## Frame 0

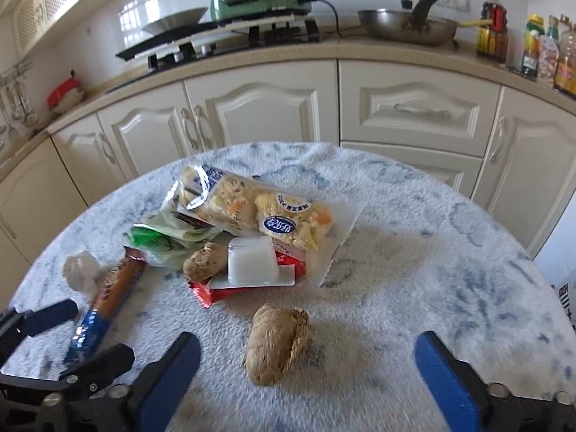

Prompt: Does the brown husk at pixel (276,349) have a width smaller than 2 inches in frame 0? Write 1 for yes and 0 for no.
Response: 1

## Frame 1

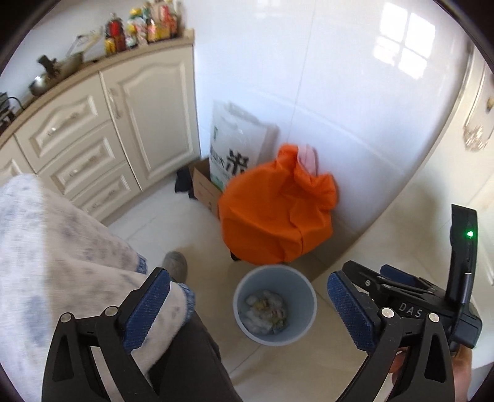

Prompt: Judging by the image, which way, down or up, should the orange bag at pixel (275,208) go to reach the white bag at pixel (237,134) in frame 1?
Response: Up.

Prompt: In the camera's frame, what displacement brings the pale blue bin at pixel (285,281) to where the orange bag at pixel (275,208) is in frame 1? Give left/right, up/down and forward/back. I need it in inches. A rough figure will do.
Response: Left by 2 inches, then up by 10 inches, then back by 2 inches.

